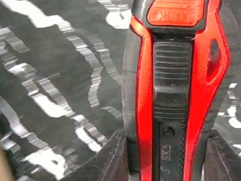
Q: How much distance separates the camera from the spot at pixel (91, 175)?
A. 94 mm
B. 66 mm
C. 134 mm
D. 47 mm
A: A
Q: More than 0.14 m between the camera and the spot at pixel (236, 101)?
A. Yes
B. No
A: A
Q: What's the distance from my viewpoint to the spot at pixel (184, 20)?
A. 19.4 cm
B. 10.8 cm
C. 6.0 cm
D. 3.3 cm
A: B
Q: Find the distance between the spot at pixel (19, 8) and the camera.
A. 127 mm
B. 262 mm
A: B
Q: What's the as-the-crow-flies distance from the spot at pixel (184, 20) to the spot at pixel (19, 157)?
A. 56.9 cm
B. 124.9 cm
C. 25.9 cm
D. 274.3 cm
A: C
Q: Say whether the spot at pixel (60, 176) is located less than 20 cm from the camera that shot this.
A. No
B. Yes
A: A
